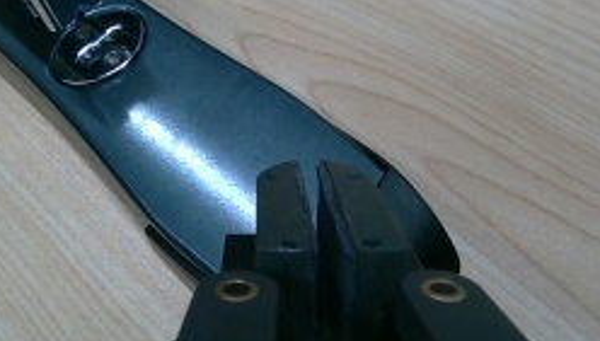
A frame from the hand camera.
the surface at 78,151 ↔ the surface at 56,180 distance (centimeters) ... 1.0
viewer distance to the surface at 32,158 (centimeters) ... 14.4
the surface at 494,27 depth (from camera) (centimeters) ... 15.8
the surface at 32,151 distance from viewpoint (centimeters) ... 14.5
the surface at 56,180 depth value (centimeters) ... 14.1
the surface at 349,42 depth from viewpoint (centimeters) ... 15.8
